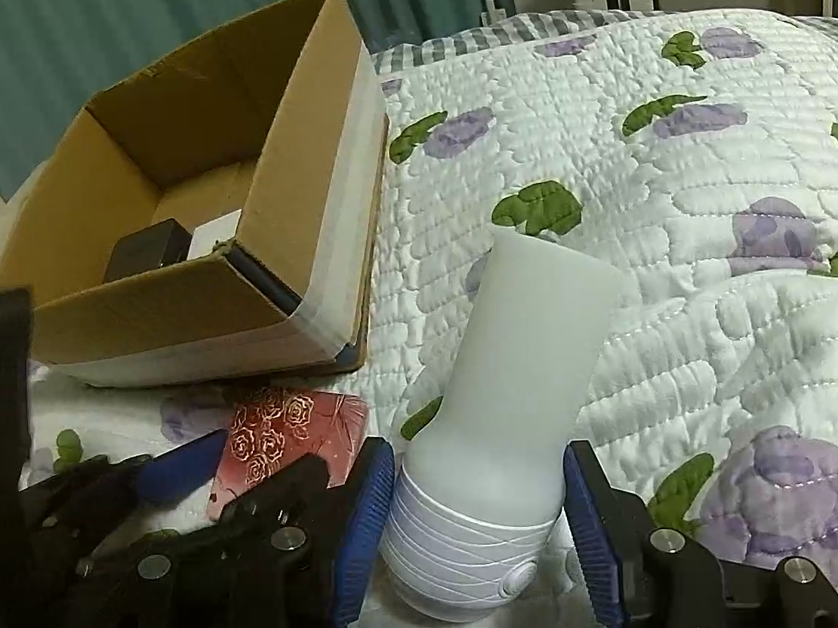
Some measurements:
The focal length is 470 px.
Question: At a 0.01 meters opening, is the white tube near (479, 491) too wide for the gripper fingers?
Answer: yes

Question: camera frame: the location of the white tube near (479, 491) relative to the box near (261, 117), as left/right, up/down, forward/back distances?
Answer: right: 0.149 meters / down: 0.182 meters / back: 0.172 meters

